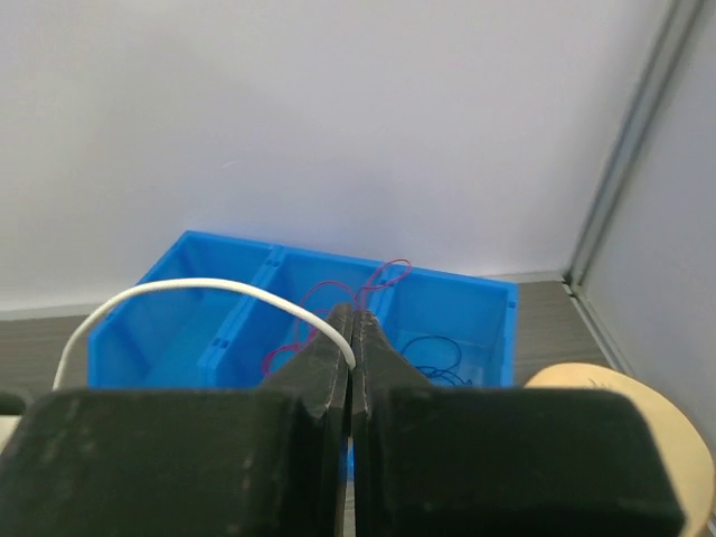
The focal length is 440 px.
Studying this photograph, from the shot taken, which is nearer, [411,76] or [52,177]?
[411,76]

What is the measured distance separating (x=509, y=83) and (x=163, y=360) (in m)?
0.56

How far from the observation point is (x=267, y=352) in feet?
1.86

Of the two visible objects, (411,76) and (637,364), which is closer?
(411,76)

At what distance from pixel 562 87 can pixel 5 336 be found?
32.75 inches

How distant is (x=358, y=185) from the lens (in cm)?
59.3

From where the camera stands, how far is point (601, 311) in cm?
65.8

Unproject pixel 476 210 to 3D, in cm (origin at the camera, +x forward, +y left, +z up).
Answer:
(63.4, -16.8, 8.3)

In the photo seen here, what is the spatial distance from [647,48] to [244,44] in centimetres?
45.8

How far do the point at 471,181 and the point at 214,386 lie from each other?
1.366ft

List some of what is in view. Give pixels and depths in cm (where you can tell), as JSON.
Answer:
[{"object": "blue bin", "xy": [179, 336], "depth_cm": 61.5}, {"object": "white cable", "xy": [201, 284]}, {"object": "red cable", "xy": [388, 269]}]

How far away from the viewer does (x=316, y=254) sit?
1.884ft

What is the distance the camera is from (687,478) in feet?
1.42

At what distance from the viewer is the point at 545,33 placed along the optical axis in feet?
1.59

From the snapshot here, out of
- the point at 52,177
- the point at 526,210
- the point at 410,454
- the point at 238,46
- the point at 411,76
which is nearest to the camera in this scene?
the point at 410,454

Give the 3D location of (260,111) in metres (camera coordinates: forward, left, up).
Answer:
(0.518, 0.118, 0.186)

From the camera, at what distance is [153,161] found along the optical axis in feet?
1.80

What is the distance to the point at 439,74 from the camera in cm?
50.5
